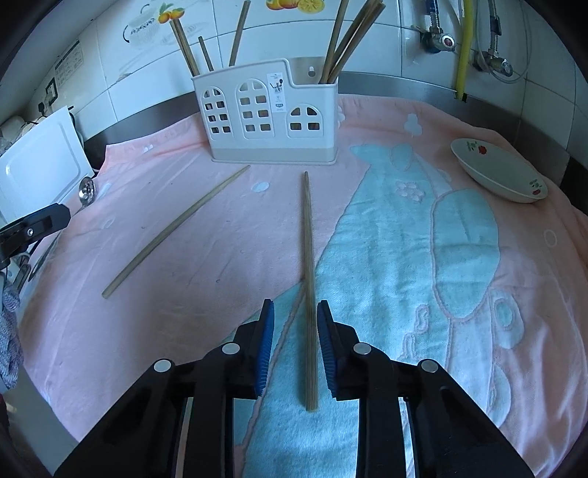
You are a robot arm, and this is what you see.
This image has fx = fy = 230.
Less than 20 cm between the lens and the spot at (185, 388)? yes
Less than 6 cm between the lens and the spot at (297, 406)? no
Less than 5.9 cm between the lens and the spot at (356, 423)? no
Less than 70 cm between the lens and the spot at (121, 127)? yes
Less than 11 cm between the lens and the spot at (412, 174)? no
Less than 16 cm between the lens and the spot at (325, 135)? no
